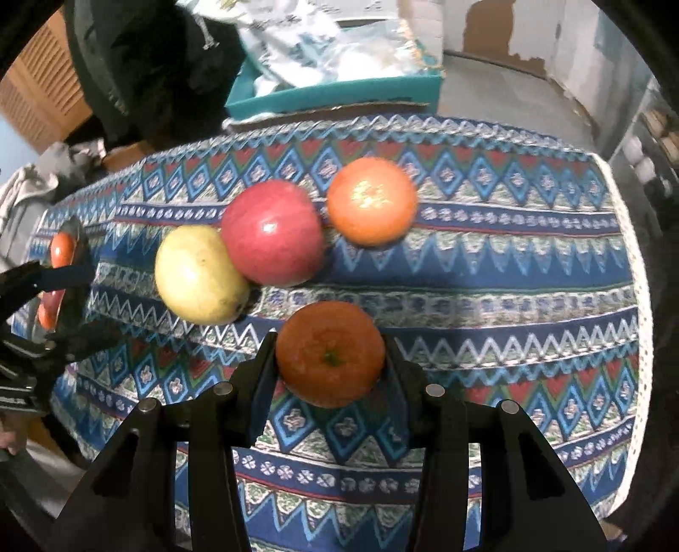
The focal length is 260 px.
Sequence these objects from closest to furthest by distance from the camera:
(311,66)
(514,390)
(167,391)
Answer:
(514,390), (167,391), (311,66)

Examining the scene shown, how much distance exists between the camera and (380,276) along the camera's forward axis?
19.2 centimetres

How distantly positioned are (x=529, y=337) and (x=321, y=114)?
39.9 centimetres

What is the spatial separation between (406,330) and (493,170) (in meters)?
0.168

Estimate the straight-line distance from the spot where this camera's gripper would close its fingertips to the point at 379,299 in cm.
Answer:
7.0

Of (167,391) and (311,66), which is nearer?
(167,391)

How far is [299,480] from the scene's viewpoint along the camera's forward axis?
0.137 meters

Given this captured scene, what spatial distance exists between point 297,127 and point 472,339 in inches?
9.37

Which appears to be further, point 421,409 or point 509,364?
point 509,364

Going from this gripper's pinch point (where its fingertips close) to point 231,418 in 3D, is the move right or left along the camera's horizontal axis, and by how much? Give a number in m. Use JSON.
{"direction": "left", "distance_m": 0.032}

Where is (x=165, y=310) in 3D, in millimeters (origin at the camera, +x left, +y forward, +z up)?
(149, 205, -32)

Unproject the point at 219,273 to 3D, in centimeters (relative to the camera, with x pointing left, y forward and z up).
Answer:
(7.0, 15.9, 0.1)

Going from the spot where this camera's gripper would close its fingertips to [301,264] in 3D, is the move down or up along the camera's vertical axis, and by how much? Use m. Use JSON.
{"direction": "up", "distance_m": 0.042}

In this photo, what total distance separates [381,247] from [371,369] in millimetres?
118

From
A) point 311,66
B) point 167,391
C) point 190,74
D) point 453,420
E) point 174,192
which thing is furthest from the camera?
point 190,74

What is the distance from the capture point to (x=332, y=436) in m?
0.152

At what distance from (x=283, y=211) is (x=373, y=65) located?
361 millimetres

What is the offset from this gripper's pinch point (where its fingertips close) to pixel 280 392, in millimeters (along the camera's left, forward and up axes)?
(35, 42, -47)

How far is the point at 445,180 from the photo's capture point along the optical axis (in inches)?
7.99

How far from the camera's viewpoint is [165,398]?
175 mm

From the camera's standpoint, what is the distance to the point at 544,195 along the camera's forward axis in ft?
0.577

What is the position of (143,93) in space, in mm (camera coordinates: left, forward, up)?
(395, 349, 387)

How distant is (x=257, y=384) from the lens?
0.283ft

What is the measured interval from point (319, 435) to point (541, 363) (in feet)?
0.561

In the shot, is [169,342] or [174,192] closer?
[169,342]

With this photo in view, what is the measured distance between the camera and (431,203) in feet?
0.661

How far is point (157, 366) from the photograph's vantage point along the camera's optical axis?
0.610ft
